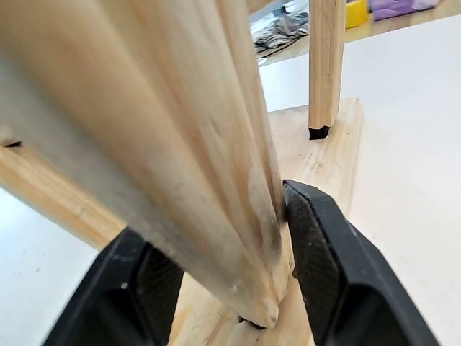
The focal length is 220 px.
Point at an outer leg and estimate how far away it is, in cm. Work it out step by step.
Pixel: (327, 18)
Opposite edges: (309, 69), (341, 69)
Size in pixels = 341 - 309 = 32 px
Physical size ≈ 2.4 cm
Depth = focal length * physical size / size in pixels = 220 * 2.4 / 32 = 16.5 cm
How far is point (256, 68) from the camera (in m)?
0.066
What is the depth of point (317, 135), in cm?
19.6
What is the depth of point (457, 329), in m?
0.083
